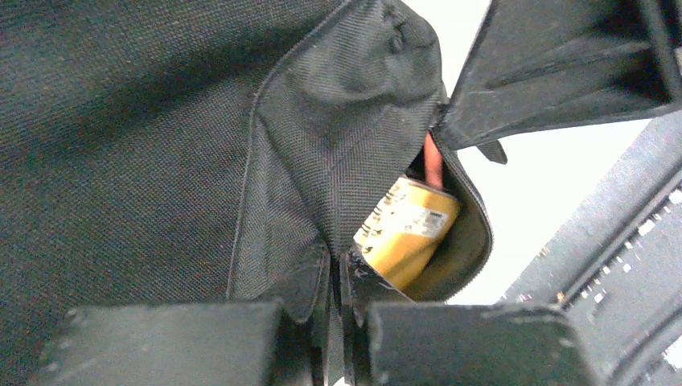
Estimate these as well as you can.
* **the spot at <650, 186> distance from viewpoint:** 236 millimeters
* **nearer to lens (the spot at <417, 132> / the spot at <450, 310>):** the spot at <450, 310>
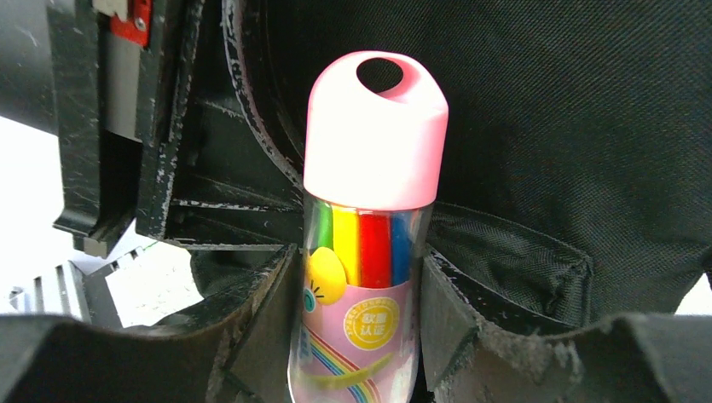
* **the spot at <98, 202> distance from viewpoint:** 113 millimeters
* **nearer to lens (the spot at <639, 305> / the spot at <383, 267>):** the spot at <383, 267>
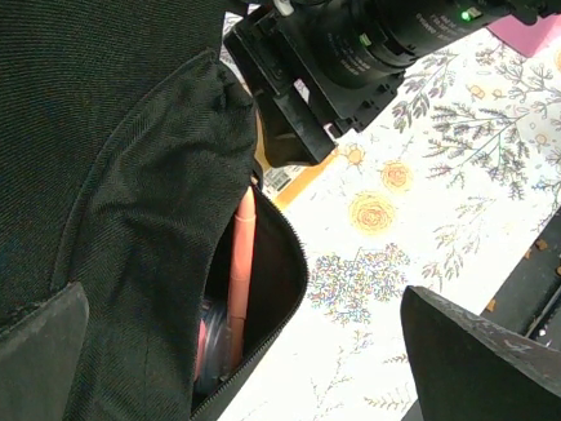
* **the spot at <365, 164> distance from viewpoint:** 460 millimeters
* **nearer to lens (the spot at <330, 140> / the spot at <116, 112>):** the spot at <116, 112>
